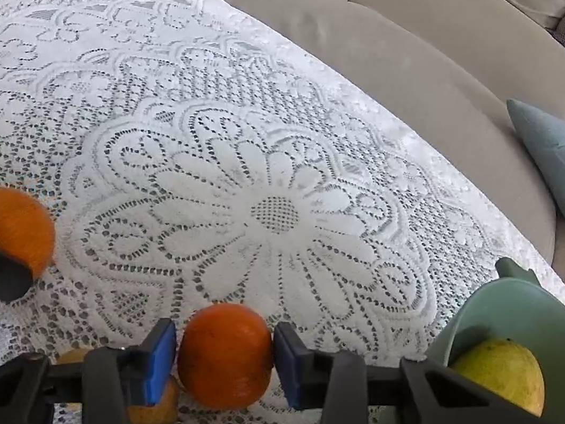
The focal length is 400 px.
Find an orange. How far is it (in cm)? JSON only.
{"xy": [225, 360], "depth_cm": 12.6}
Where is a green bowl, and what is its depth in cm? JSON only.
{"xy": [512, 307], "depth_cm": 16.1}
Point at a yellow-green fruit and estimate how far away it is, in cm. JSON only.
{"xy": [505, 367], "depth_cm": 14.8}
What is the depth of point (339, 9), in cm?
71.0
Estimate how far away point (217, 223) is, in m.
0.234
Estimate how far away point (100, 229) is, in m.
0.204
